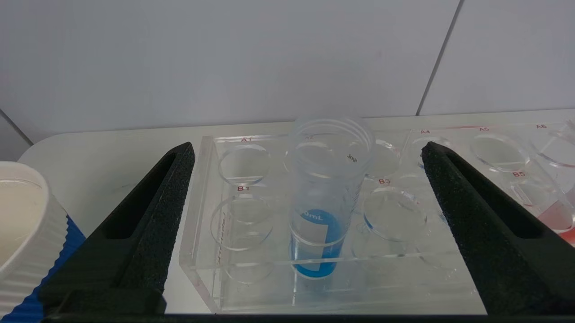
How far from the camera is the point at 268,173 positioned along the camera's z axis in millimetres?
235

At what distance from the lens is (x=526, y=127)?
31.0 cm

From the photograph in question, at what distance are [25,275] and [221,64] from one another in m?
0.192

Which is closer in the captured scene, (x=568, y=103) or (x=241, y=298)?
(x=241, y=298)

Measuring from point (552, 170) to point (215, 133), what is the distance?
32.2 centimetres

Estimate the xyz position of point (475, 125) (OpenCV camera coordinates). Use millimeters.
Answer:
(201, -36, 304)

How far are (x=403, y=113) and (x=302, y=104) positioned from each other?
0.352 ft

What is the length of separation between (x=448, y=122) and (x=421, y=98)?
4.1 centimetres

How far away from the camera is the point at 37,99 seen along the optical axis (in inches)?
10.39

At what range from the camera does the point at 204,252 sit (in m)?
0.200

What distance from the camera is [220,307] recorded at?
19.0 centimetres

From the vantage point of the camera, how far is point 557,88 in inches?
11.65

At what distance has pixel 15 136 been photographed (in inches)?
11.60

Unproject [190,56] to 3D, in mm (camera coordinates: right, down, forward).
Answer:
(-79, -87, 243)

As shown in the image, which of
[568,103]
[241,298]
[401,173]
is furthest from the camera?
[568,103]

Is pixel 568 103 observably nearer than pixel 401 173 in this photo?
No

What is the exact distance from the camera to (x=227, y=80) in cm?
26.2

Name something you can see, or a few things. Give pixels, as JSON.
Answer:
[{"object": "blue tube", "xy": [321, 207]}]
